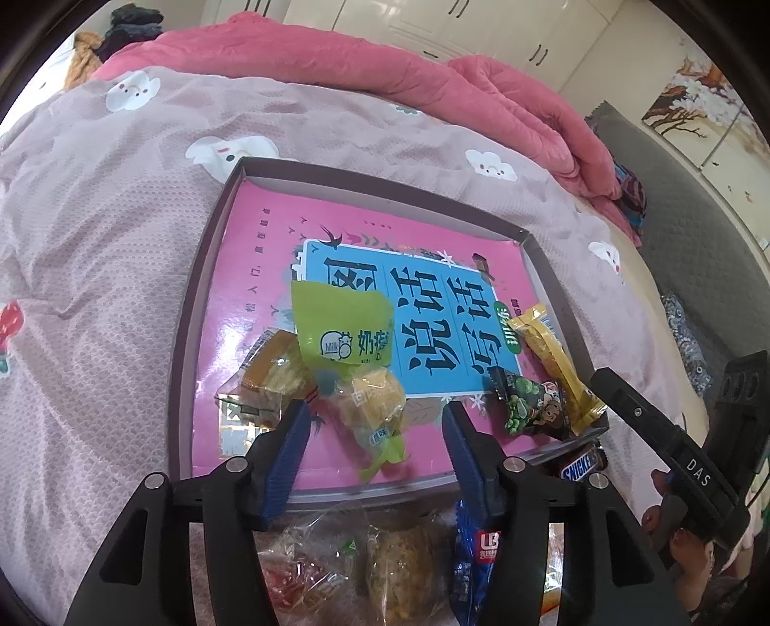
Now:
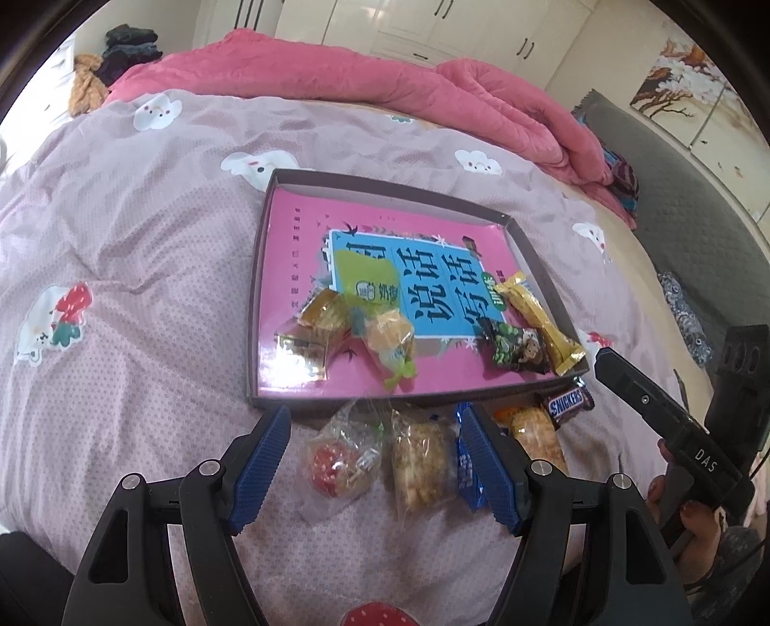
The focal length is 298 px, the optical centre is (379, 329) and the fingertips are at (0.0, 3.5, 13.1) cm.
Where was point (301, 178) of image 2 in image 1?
[277, 170]
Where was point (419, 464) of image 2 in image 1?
[402, 585]
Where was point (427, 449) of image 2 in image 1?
[413, 570]
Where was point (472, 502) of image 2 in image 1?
[463, 619]
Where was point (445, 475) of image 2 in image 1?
[434, 592]
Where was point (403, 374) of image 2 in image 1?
[388, 459]
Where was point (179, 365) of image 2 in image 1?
[98, 428]
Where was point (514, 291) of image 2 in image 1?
[532, 329]
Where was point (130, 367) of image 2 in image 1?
[49, 423]
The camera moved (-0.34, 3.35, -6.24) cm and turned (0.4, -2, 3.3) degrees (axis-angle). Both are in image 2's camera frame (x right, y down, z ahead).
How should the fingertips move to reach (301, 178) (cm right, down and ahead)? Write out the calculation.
In image 1: (277, 170)
Lens distortion: too large to triangulate
Depth: about 26.5 cm
Right of the camera: about -7.8 cm
Down from the camera: about -15.2 cm
Offset = (right, down, depth) - fingertips = (-7.8, -15.2, 26.5) - (0.0, 3.5, 13.1) = (-7.8, -18.7, 13.4) cm
Is that point where the fingertips would close? no
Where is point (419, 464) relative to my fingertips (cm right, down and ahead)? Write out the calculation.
In image 1: (402, 585)
Lens distortion: too large to triangulate
Depth: about 15.2 cm
Right of the camera: about 2.3 cm
Down from the camera: about 7.5 cm
Offset = (right, down, depth) - fingertips = (2.3, 7.5, 15.2) - (0.0, 3.5, 13.1) = (2.3, 4.0, 2.1) cm
Is that point where the fingertips would close? no
